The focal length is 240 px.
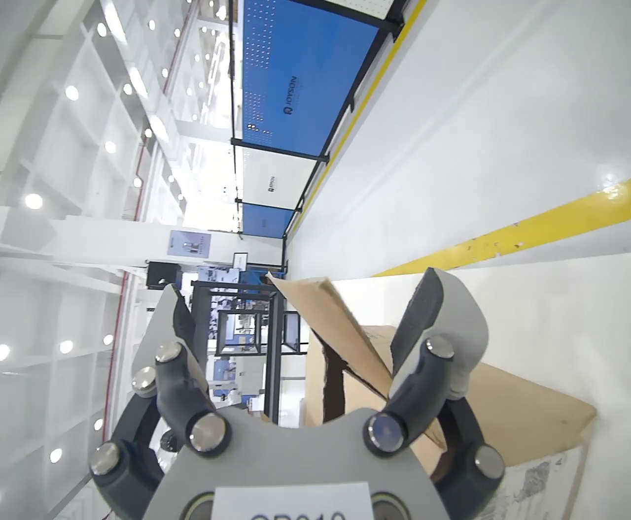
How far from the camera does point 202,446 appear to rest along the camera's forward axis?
56mm

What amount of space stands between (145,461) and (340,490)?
0.177 feet

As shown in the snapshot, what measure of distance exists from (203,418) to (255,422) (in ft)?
0.043

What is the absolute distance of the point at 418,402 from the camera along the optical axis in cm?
6.1

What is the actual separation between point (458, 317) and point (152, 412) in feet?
0.329

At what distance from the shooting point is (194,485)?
54 millimetres

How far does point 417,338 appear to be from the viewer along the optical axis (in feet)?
0.249

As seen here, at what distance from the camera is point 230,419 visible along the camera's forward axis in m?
0.062

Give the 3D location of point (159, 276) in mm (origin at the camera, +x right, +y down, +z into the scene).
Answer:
(-2120, 325, 3384)

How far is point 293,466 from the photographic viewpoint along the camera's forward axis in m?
0.056

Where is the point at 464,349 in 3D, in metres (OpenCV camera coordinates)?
(0.048, 0.029, 0.071)

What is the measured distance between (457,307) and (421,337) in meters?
0.016

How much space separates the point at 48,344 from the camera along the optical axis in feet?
10.913

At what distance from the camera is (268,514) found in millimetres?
49

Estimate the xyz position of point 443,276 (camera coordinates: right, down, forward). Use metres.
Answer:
(0.049, 0.008, 0.084)

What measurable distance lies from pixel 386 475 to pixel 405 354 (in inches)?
1.28

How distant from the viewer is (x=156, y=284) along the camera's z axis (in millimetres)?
3369

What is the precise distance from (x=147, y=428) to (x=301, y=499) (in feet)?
0.164
